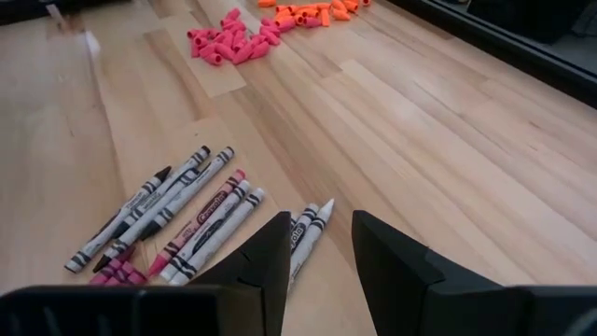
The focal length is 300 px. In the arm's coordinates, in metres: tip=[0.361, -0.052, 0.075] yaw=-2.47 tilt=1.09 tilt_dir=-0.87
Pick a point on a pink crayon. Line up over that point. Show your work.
Pink crayon: at (177, 243)
Spot straight below the gripper: (321, 300)
Gap right in the picture: about -0.089 m
Gap up in the picture: about 0.034 m
Picture right, in the arm's axes = (cos(yaw), sin(yaw)) = (cos(-2.47), sin(-2.47)) = (-0.783, -0.622)
Picture up, in the arm's axes = (-sin(yaw), cos(yaw)) = (0.622, -0.783)
Move = gap right * picture right + gap up * picture up = -0.089 * (-0.783, -0.622) + 0.034 * (0.622, -0.783) = (0.091, 0.029) m
Goal = tip + move = (0.361, -0.052) + (0.091, 0.029) = (0.452, -0.023) m
Distance to move = sqrt(0.091^2 + 0.029^2) = 0.096 m
Lined up before the move (within 0.02 m)? 0.096 >= 0.02, so no
